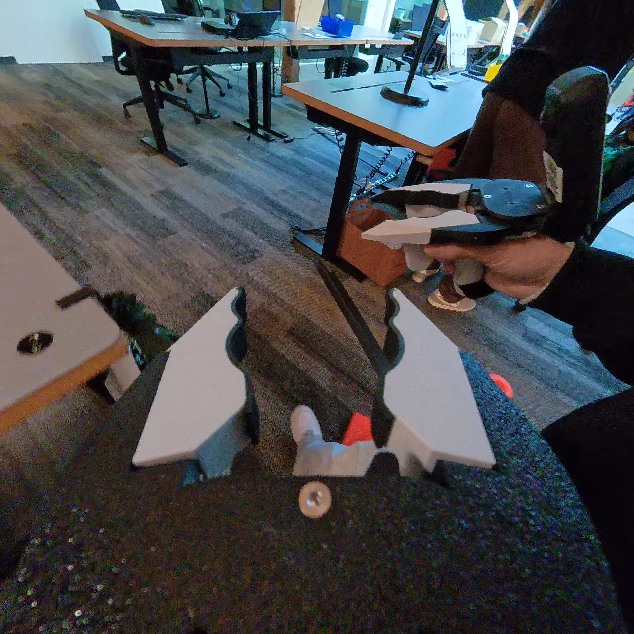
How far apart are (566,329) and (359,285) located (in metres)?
1.30

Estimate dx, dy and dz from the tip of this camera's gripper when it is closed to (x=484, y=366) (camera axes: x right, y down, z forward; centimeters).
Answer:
(87.1, 27.1, 122.9)

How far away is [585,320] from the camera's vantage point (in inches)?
10.39

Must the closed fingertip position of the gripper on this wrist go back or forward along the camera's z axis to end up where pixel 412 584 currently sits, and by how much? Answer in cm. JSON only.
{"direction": "back", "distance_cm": 11.2}

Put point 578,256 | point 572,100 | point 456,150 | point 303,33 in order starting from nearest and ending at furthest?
point 572,100, point 578,256, point 456,150, point 303,33

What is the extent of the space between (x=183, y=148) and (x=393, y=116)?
208.5 centimetres

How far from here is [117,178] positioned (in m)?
1.96

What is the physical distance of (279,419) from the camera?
107.5 cm

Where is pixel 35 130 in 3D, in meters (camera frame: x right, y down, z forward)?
(-2.336, -1.547, 2.207)

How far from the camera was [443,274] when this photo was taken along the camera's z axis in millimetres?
1798

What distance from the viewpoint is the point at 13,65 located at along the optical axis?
9.937 ft

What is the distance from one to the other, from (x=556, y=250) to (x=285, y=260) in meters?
1.52

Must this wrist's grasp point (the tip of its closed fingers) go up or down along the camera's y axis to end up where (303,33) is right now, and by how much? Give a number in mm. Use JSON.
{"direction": "up", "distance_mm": 2610}

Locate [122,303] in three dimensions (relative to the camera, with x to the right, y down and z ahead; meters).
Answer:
(-0.308, -0.021, 0.421)

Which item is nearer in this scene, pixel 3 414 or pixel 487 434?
pixel 487 434

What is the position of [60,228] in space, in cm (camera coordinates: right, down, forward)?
(-150.5, -52.1, 156.3)

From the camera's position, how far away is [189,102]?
122.41 inches

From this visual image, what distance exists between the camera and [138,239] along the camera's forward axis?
1.60 metres

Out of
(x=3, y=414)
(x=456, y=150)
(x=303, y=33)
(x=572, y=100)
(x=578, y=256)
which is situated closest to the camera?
(x=572, y=100)

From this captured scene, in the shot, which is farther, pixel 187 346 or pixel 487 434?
pixel 187 346

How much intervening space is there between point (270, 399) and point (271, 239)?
43.20 inches

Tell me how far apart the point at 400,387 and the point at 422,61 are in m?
4.66

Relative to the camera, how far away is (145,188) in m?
1.93

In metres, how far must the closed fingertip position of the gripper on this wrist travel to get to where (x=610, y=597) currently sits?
0.13

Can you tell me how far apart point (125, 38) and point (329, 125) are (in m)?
1.72

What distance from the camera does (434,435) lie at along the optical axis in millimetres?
65

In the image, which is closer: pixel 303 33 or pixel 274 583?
pixel 274 583
